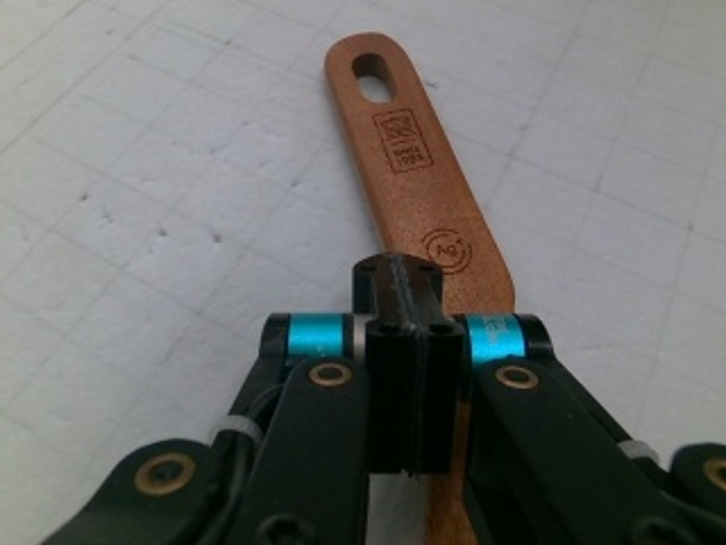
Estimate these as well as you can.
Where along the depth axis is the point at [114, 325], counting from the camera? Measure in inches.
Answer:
It's about 4 in away.
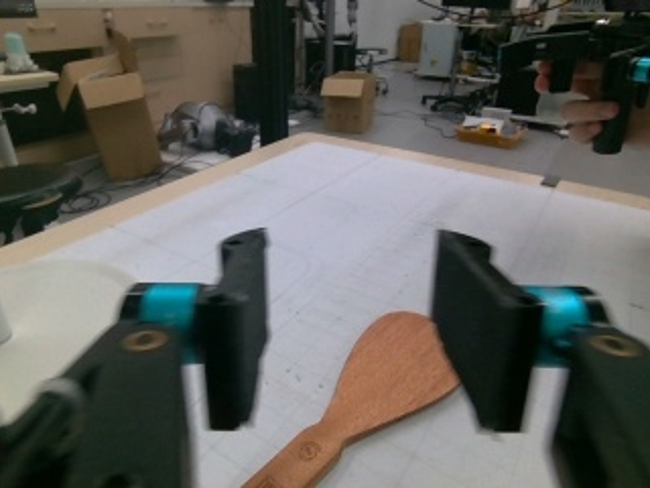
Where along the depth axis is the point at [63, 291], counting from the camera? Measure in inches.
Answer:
It's about 14 in away.
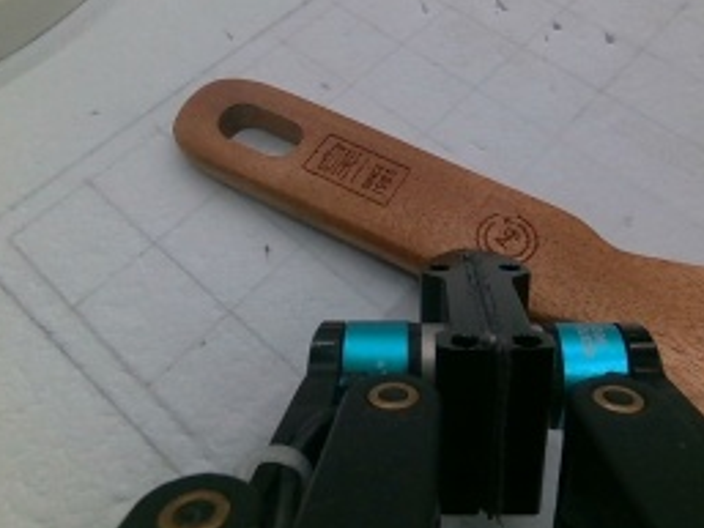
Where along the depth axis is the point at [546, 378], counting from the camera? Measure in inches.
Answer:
It's about 3 in away.
